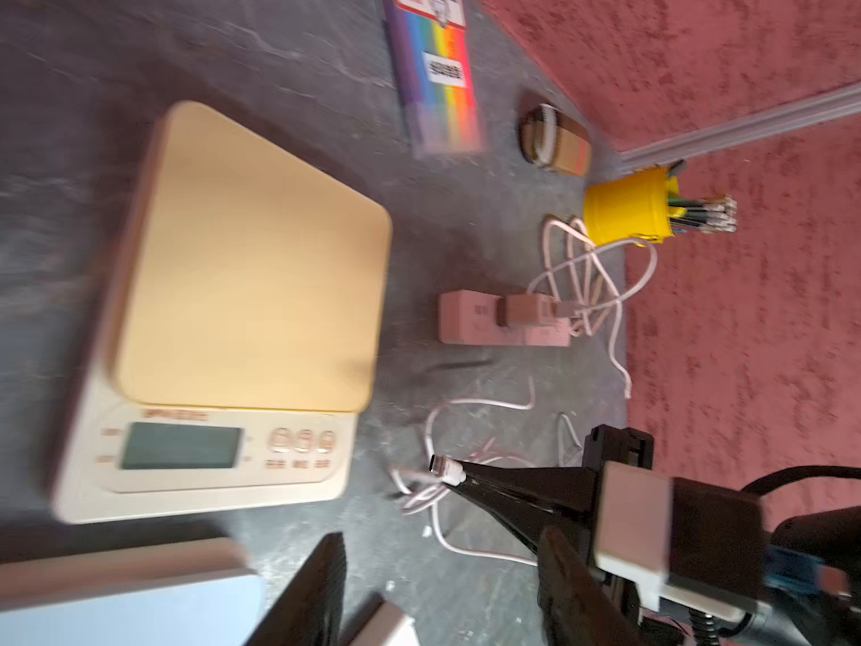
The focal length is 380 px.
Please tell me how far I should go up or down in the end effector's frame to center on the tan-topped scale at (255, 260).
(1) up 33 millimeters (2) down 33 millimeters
(1)
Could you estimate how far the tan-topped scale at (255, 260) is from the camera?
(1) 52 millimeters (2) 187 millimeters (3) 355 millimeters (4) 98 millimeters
(2)
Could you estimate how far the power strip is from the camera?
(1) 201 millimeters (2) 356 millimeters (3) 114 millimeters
(2)
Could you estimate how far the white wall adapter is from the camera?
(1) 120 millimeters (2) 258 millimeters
(2)
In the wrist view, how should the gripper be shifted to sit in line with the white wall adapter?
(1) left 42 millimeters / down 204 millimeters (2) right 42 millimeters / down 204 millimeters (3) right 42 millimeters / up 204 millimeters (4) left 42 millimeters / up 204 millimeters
(1)
